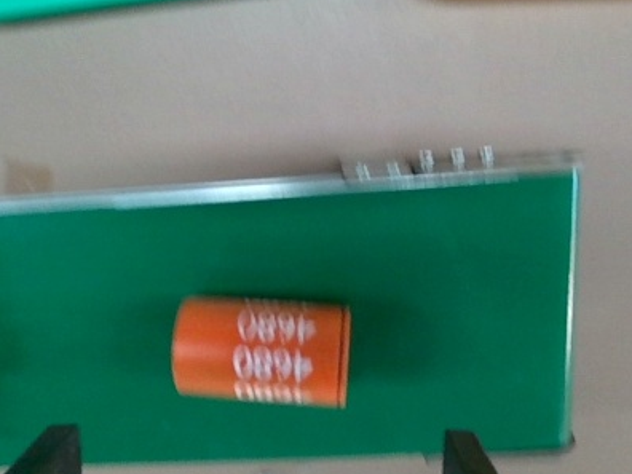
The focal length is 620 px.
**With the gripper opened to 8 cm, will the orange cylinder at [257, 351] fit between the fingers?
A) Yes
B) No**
A

